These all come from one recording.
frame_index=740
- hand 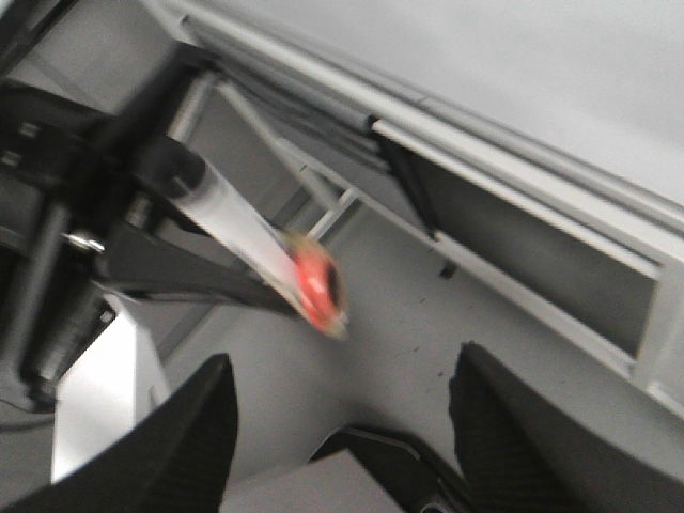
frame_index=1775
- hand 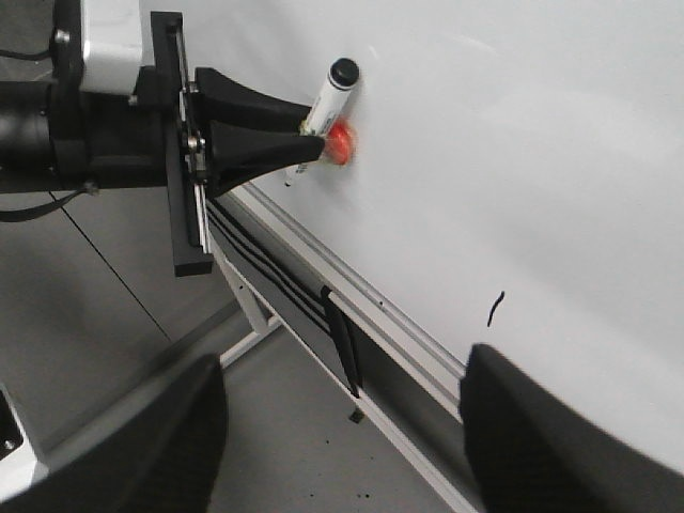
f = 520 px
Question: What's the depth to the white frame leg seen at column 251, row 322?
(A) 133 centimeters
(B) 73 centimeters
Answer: (A) 133 centimeters

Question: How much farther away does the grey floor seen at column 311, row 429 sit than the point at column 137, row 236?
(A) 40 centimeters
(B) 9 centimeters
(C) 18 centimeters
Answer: (C) 18 centimeters

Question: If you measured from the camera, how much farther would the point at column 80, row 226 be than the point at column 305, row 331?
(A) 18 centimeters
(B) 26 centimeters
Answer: (A) 18 centimeters

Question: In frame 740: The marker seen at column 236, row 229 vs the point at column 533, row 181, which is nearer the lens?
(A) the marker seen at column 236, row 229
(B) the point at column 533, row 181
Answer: (A) the marker seen at column 236, row 229

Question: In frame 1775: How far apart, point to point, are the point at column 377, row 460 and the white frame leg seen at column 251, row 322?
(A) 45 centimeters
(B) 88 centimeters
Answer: (A) 45 centimeters

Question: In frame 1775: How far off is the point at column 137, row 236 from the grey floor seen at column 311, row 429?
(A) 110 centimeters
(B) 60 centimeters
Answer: (B) 60 centimeters

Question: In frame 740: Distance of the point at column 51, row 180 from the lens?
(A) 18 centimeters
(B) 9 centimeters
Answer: (A) 18 centimeters

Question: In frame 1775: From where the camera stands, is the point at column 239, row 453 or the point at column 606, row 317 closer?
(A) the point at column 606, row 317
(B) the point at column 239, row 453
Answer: (A) the point at column 606, row 317

